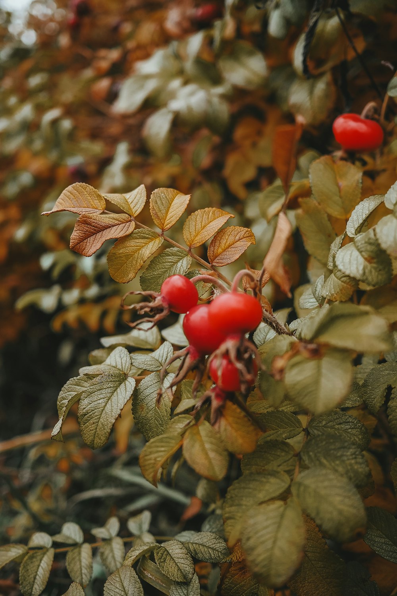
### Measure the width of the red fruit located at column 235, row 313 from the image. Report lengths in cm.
2.1 centimeters

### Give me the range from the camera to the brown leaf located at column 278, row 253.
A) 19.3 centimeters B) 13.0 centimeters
A

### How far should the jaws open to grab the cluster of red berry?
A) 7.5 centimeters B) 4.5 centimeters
B

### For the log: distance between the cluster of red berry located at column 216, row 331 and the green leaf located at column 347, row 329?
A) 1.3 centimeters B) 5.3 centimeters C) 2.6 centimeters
B

